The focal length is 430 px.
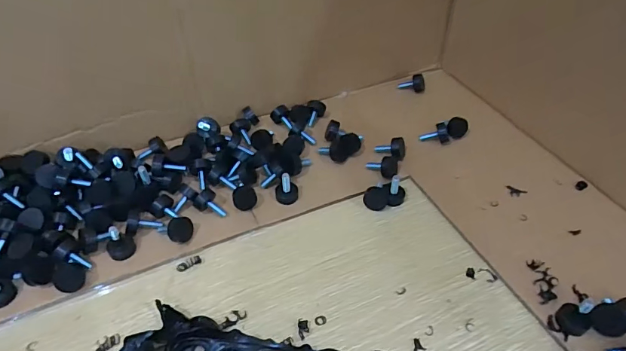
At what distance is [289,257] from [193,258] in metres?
0.093

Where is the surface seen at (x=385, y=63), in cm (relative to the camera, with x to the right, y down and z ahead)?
(10.3, -15.8, 60.2)

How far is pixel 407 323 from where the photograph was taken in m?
0.368

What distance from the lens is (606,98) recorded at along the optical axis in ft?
1.509

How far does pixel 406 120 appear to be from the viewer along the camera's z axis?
55.8 cm

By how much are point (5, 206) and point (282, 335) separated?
0.934ft

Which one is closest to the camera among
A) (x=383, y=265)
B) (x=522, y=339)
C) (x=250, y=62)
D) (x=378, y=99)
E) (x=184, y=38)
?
(x=522, y=339)

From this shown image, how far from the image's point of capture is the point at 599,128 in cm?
47.5

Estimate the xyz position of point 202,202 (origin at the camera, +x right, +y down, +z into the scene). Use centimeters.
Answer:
(-11.3, 2.7, 43.6)

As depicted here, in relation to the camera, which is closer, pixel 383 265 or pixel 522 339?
pixel 522 339

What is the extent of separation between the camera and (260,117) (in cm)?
55.8

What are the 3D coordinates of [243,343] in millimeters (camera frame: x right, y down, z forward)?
(-54, 132, 333)

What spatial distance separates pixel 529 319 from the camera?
0.369 metres

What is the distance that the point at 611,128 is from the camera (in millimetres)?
461

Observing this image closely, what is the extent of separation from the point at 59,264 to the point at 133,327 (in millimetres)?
92

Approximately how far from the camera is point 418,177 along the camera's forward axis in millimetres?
487

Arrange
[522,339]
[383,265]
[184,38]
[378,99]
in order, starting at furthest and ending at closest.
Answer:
[378,99] > [184,38] > [383,265] > [522,339]

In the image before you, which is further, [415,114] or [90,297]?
[415,114]

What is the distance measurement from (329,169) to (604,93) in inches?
12.17

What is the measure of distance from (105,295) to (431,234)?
31.3 cm

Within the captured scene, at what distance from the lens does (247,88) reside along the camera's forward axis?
0.541 metres

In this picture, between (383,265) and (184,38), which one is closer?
(383,265)

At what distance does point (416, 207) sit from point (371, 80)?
0.228m
